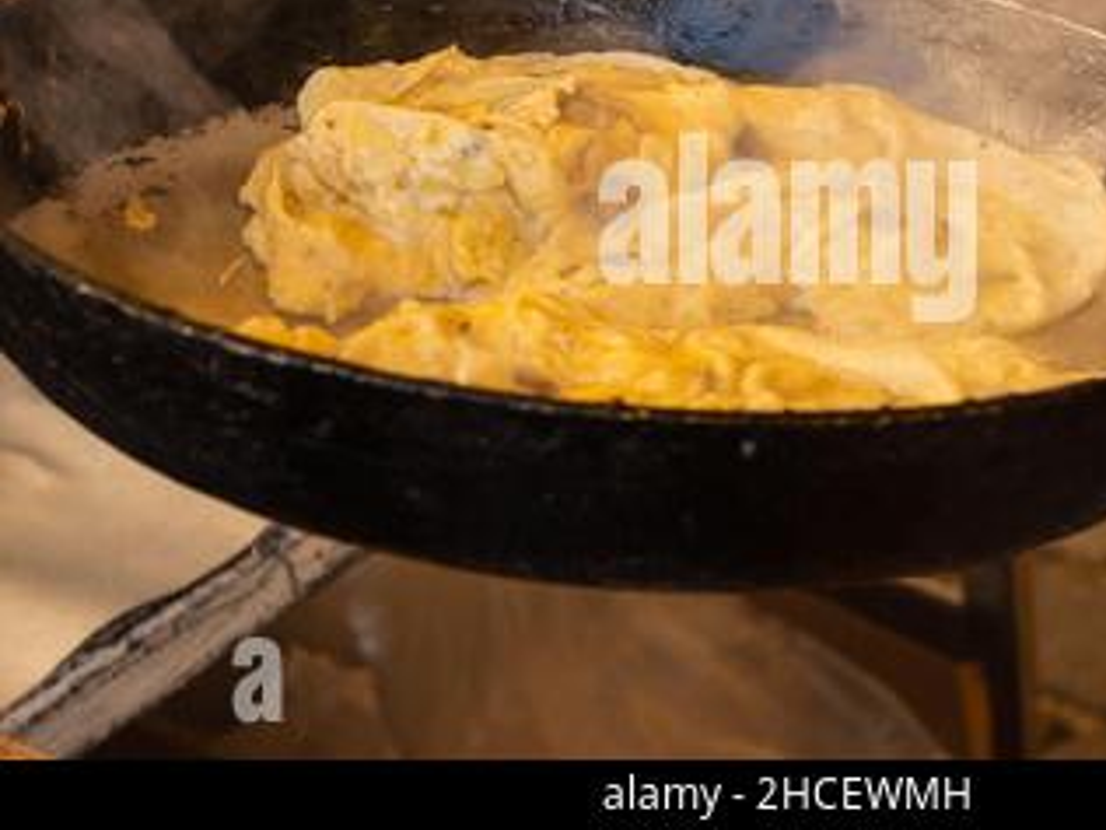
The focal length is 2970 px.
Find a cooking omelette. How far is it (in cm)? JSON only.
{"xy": [526, 225], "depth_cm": 77.9}
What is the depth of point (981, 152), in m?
0.825
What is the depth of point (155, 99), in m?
0.822
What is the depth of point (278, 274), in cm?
76.0
